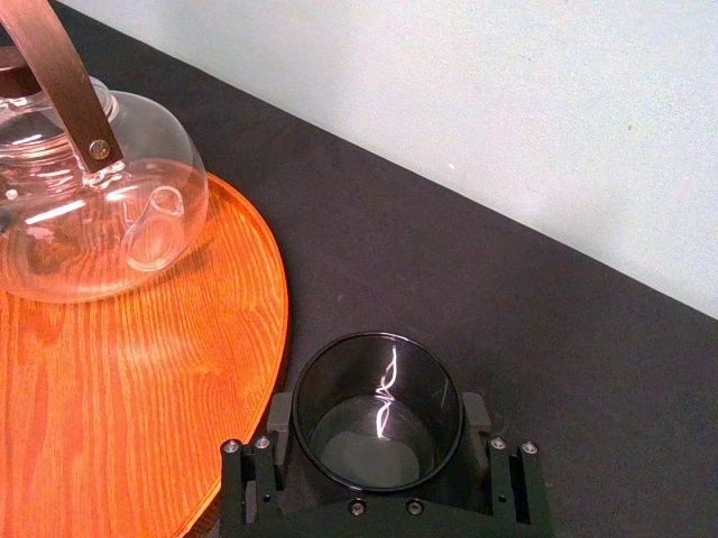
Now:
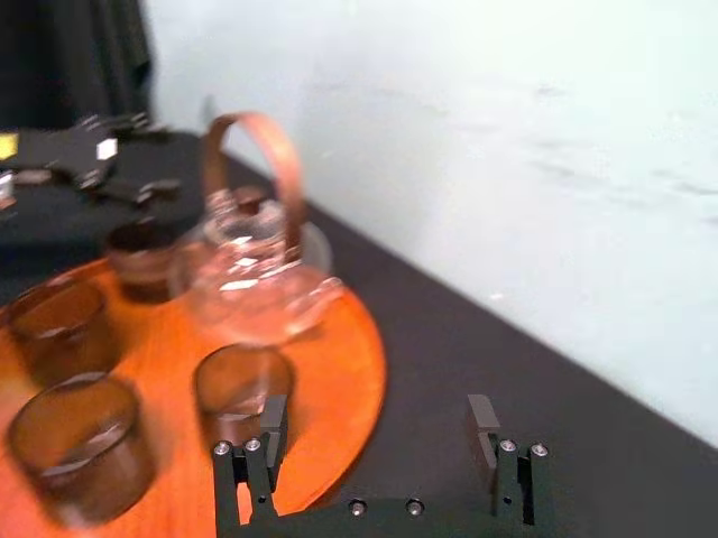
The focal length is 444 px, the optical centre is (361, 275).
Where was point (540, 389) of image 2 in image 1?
[511, 290]
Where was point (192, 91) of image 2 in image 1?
out of view
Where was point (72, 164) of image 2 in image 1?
out of view
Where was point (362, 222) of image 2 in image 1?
[266, 87]
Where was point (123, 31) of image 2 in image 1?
out of view
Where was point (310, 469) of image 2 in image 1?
[186, 473]
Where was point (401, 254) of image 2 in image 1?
[321, 125]
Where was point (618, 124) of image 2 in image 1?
out of view
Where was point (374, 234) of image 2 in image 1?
[283, 102]
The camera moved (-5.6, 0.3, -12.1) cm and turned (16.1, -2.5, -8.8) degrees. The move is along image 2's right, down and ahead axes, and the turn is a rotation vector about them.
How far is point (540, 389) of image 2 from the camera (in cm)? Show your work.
In image 1: (511, 290)
Lens distortion: small
Corrected for the turn = (511, 290) rotated by (-16.1, 2.5, 8.8) degrees = (528, 447)
Shift in y = 447 - 389 = 58 px
Pixels from centre = 447 - 275 = 172 px
Depth = (focal length * move down - pixels from centre * move ahead) / shift = (444 * 0.3 - 172 * (-12.1)) / 58 = (133.2 - (-2081.2)) / 58 = 2214.4 / 58 = 38.2 cm
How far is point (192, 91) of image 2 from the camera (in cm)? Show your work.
In image 1: out of view, so can't triangulate
Depth by eye: about 85.6 cm
